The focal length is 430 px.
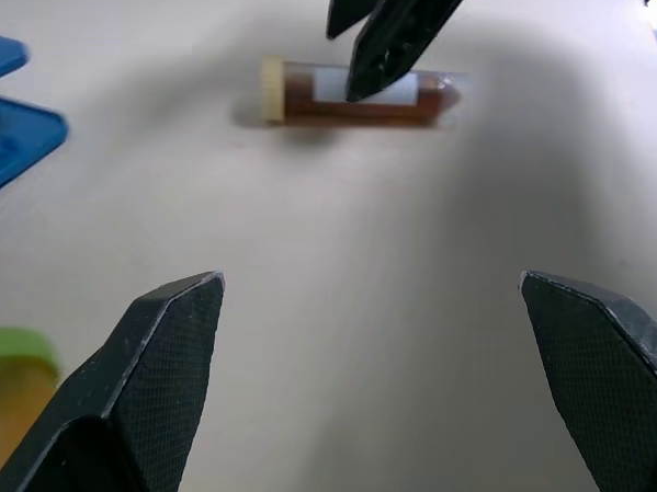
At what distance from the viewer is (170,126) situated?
0.235 metres

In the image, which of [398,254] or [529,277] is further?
[398,254]

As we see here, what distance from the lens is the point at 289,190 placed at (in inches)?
8.03

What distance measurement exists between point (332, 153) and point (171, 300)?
6.44 inches

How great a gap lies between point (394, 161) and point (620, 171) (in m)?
0.120

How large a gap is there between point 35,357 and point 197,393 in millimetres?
70

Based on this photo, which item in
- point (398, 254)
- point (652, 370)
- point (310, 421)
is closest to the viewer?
point (652, 370)

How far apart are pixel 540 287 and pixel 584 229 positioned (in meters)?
0.125

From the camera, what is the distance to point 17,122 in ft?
0.730

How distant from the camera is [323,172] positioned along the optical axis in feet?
0.702

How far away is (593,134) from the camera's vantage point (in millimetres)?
248

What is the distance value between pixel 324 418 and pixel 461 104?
20.6 centimetres

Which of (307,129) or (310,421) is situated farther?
(307,129)

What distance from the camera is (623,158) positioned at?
0.765 ft

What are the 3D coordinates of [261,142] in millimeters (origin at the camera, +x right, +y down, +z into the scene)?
(-35, -54, 228)

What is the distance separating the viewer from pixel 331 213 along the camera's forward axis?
194 mm

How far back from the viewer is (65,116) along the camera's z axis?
23.7 cm

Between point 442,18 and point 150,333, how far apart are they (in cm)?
16.9

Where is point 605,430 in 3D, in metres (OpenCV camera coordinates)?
(0.045, 0.030, 0.069)

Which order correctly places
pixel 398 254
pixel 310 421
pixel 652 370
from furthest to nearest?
pixel 398 254 > pixel 310 421 > pixel 652 370

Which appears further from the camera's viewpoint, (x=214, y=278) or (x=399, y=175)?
(x=399, y=175)

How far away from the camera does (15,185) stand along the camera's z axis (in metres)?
0.201

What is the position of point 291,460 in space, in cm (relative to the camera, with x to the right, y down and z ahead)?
(-1.0, 6.0, 12.0)
